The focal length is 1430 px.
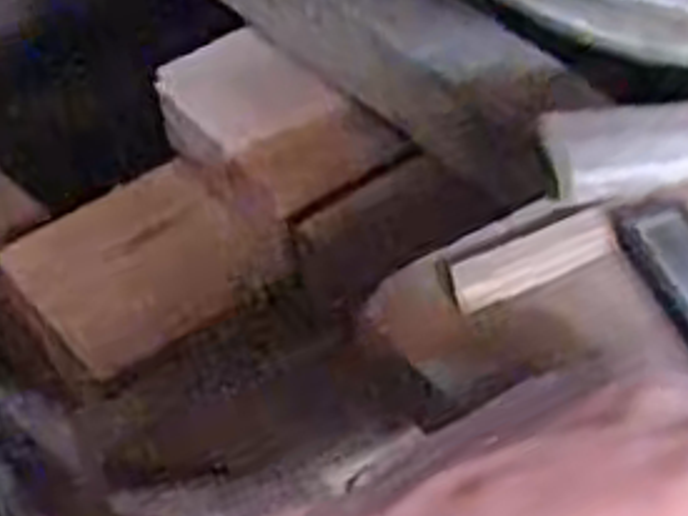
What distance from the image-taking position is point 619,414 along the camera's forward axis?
35.6 cm

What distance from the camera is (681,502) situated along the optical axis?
1.106 feet

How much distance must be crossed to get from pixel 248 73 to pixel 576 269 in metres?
0.287

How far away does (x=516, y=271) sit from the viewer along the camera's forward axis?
0.485 m

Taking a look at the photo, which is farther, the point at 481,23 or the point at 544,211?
the point at 481,23

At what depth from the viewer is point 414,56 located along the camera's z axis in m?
0.644

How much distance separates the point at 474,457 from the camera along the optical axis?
0.361m

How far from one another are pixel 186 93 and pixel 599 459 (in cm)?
43.0

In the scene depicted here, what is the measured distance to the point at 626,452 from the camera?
347 millimetres

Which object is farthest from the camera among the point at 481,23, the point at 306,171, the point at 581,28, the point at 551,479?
the point at 306,171

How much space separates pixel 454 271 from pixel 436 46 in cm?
18.2

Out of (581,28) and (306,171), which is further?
(306,171)

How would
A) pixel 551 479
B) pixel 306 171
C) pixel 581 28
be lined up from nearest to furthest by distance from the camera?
1. pixel 551 479
2. pixel 581 28
3. pixel 306 171

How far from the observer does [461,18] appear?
63.8 cm

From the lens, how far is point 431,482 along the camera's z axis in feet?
1.164

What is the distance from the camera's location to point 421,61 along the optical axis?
640 millimetres

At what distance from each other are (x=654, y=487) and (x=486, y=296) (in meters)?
0.149

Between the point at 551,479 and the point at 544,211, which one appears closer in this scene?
the point at 551,479

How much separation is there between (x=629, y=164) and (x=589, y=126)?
0.020 metres

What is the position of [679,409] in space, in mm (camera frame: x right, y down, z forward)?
(84, 38, 353)

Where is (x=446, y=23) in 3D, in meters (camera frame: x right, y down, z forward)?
(0.046, -0.105, 0.639)

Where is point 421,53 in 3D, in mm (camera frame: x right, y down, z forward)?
(35, -91, 641)

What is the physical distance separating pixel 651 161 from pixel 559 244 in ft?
0.145
